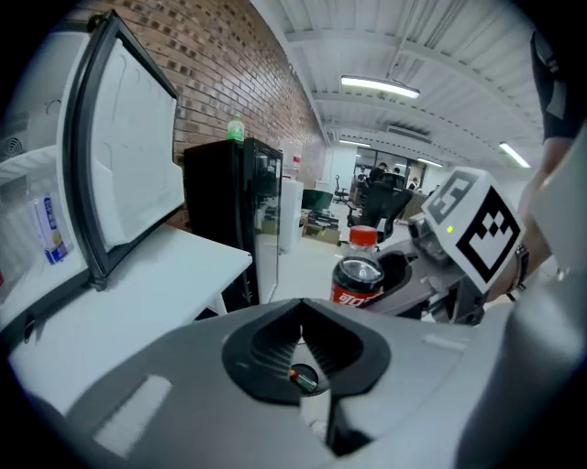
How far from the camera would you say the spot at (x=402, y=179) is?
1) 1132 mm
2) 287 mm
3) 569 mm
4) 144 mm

1

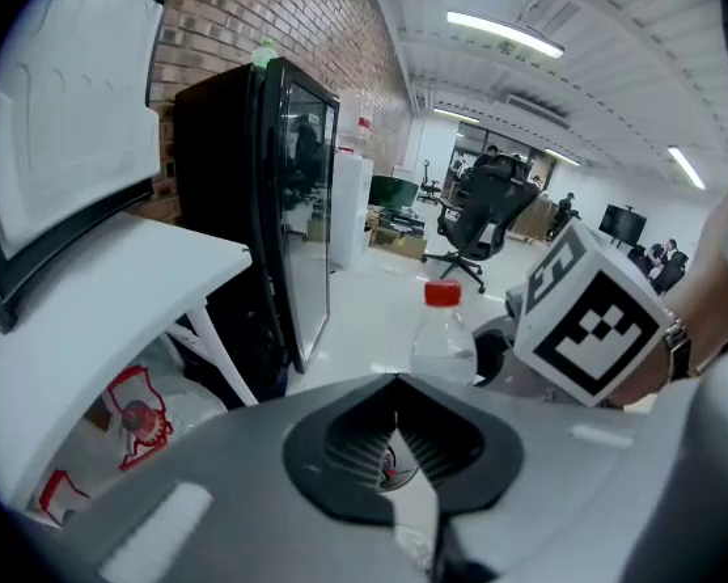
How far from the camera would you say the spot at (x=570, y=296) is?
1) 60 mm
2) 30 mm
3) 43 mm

1

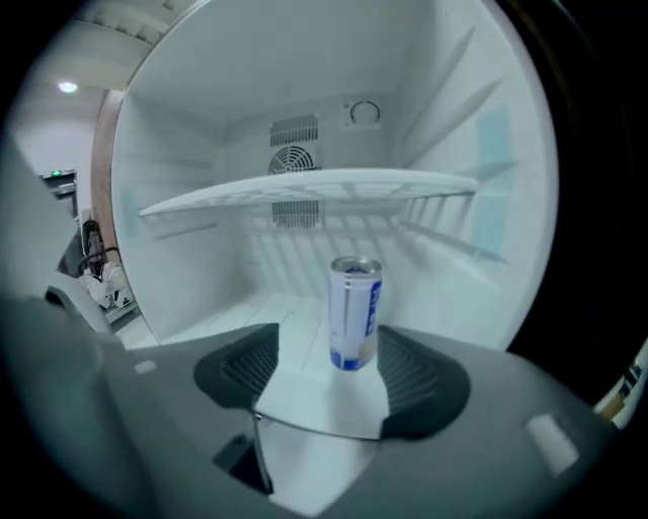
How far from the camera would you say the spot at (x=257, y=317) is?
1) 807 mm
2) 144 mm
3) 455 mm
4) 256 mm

4

